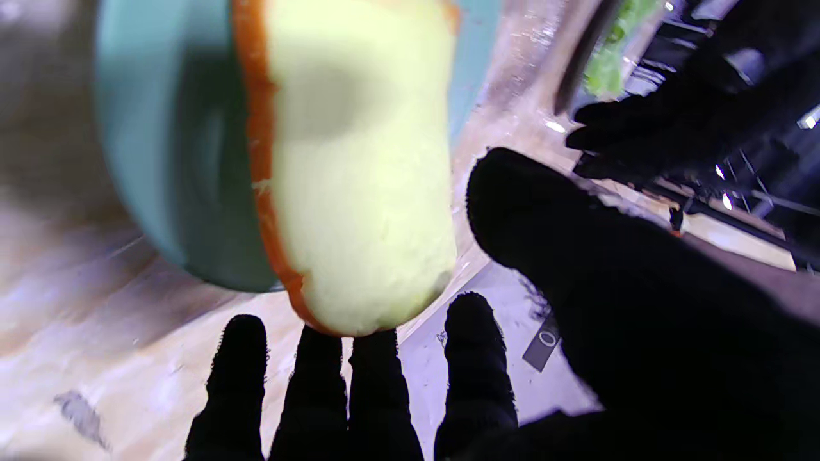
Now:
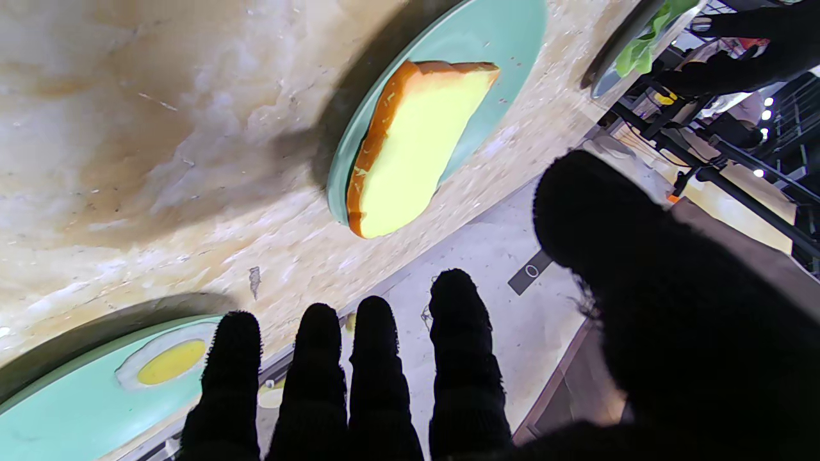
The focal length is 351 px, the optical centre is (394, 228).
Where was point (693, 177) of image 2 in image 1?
[685, 212]
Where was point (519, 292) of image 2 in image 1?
[539, 368]
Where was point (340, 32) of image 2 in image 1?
out of view
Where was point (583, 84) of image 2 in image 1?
[556, 110]
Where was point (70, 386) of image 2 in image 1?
out of view
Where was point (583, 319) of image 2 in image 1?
hidden
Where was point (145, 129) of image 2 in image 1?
out of view
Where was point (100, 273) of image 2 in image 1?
out of view
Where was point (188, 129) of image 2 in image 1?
out of view
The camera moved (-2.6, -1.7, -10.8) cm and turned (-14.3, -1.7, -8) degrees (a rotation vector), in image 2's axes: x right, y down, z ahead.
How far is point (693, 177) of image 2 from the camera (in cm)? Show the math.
In image 1: (685, 212)
Lens distortion: small
Without the rotation = (685, 212) rotated by (14.3, 1.7, 8) degrees = (718, 165)
Shift in x = 718 - 693 = 25 px
Pixels from centre = 718 - 394 = 324 px
Depth = (focal length * move right - pixels from centre * move ahead) / shift = (351 * (-2.6) - 324 * (-10.8)) / 25 = (-912.6 - (-3499.2)) / 25 = 2586.6 / 25 = 103.5 cm
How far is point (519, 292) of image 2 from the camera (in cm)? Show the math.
In image 1: (539, 368)
Lens distortion: small
Without the rotation = (539, 368) rotated by (14.3, 1.7, 8) degrees = (527, 293)
Shift in x = 527 - 519 = 8 px, too small to triangulate
Estimated depth: about 69.7 cm
